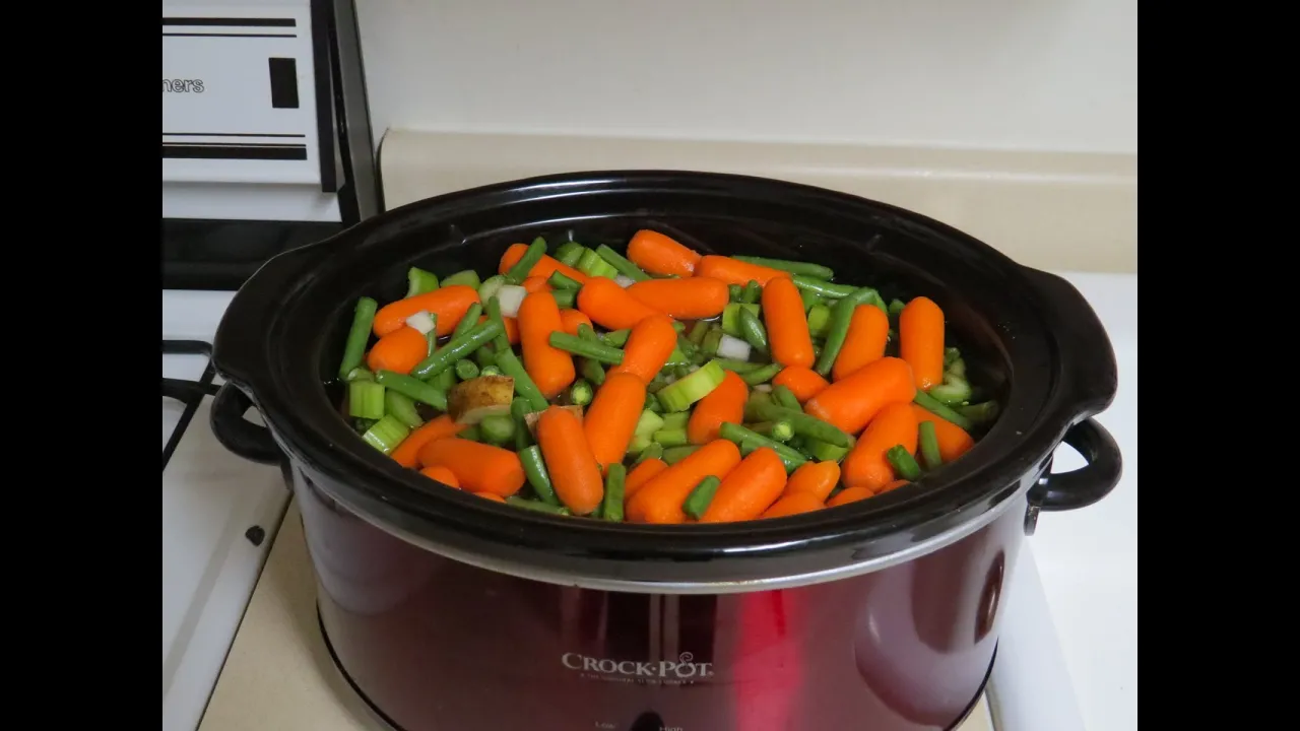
Edge to edge, how wide is the green bean at (801, 423) (inches)? Use a full sentence.
Answer:
To grasp the green bean at (801, 423), the gripper must open about 0.4 inches.
What is the longest measurement of the baby carrot at (680, 482) (inches)? Use a full sentence.
Answer:
The physical length of the baby carrot at (680, 482) comes to roughly 2.1 inches.
What's the distance between the baby carrot at (680, 482) and the slow cooker handle at (1083, 476) (inches)? Use a full sentence.
Answer:
The estimated distance from the slow cooker handle at (1083, 476) to the baby carrot at (680, 482) is 6.7 inches.
